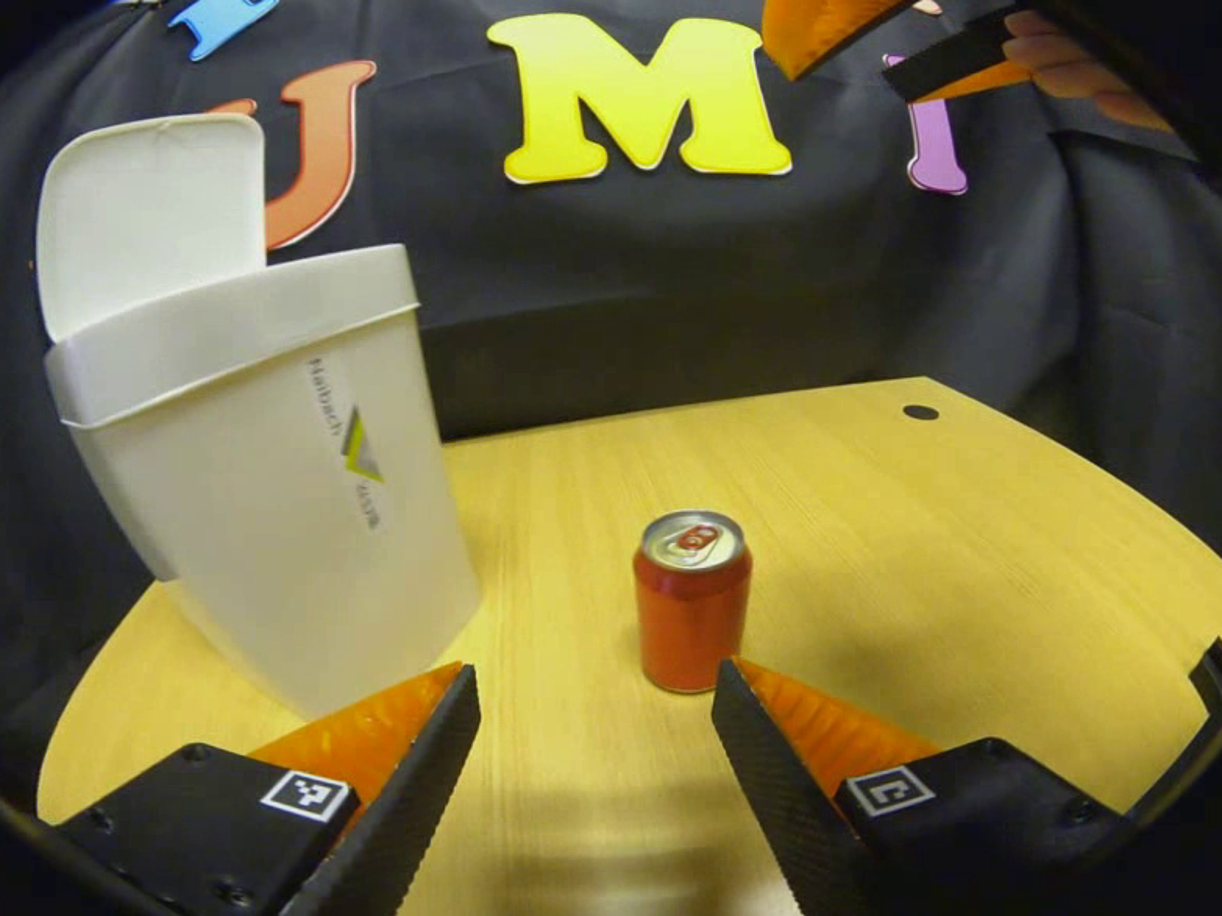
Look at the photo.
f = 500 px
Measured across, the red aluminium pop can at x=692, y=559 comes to 2.1 inches.
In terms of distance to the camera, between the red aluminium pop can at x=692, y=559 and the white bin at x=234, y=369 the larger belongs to the red aluminium pop can.
